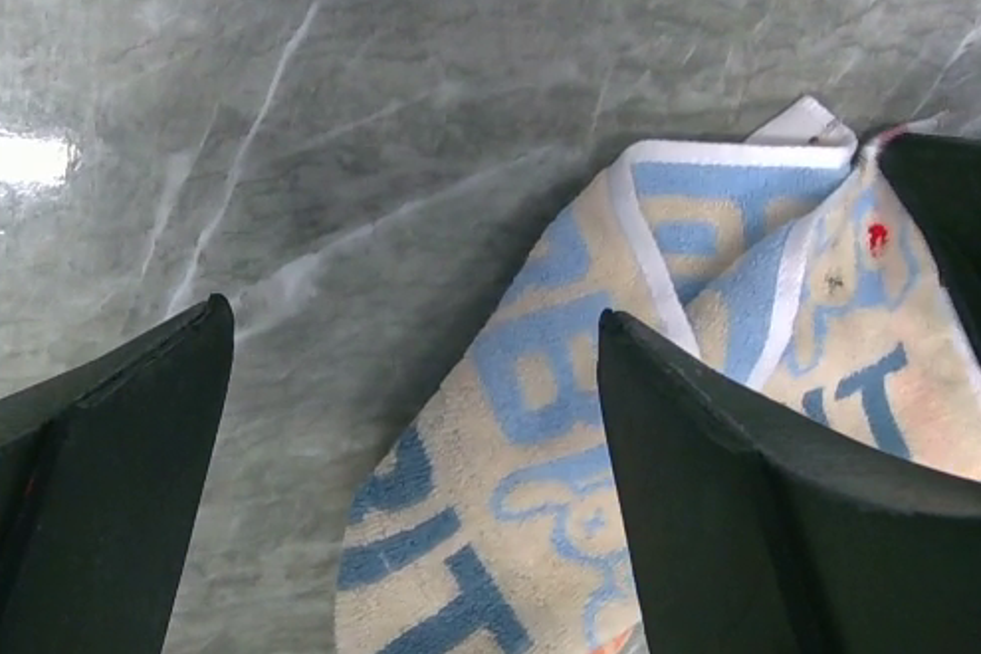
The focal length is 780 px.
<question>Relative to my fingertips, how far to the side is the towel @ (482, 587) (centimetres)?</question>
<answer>1.7 cm right, roughly.</answer>
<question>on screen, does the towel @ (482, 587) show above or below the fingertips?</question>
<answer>The towel @ (482, 587) appears below the fingertips in the 2D image.</answer>
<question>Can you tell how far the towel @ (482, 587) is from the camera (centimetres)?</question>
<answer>Roughly 21.1 cm.</answer>
